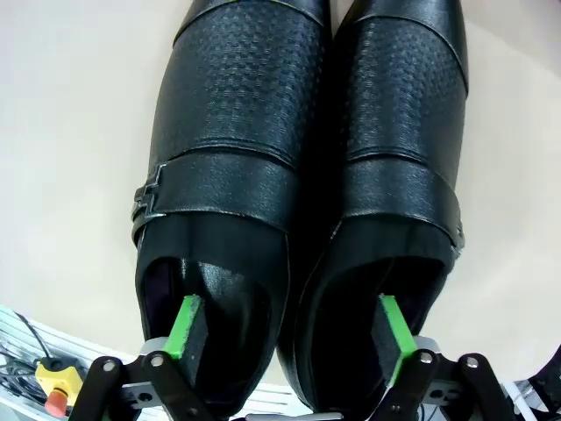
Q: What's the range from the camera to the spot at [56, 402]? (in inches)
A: 14in
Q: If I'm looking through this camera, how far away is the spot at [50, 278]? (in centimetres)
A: 21cm
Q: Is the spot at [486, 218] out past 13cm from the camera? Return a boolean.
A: true
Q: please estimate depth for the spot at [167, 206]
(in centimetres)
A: 10cm
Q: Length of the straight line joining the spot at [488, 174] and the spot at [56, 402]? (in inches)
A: 25in
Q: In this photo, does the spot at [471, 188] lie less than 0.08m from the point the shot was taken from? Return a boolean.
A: false
